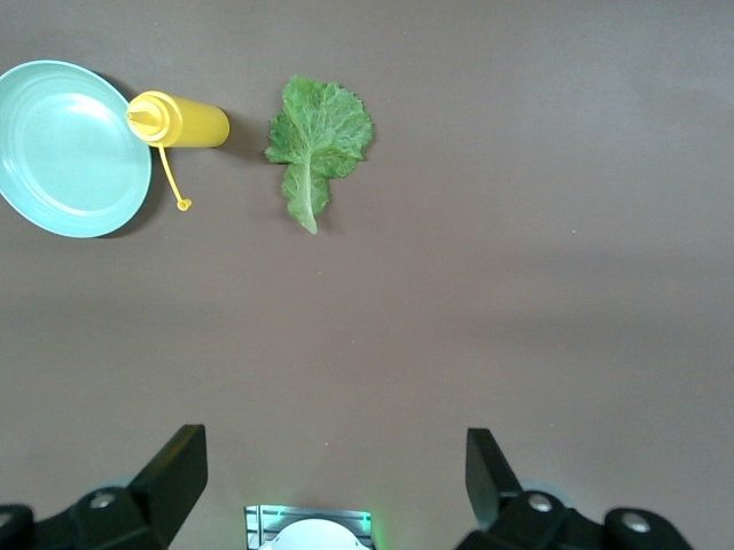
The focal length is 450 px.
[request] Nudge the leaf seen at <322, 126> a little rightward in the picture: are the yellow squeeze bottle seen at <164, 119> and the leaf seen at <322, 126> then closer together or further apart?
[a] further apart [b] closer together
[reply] [a]
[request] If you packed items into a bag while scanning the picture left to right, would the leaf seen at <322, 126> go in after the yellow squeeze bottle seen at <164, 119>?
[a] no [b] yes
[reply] [b]
